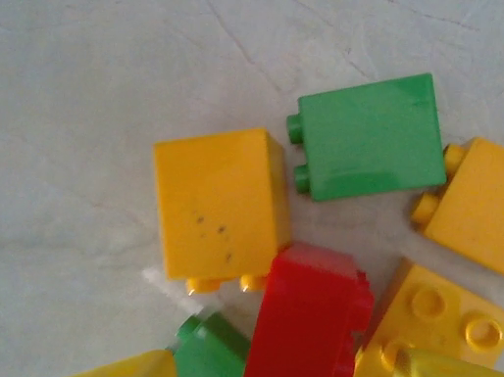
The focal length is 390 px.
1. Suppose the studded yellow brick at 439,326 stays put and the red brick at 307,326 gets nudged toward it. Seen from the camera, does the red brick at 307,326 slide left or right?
Right.
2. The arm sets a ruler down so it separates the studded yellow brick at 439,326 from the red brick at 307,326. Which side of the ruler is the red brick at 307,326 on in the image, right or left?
Left.
